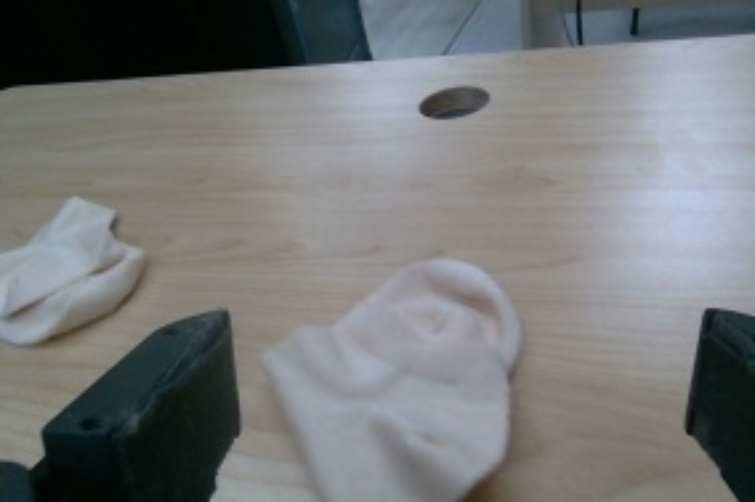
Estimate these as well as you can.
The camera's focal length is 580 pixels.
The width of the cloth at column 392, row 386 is four inches.
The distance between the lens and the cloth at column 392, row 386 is eight inches.
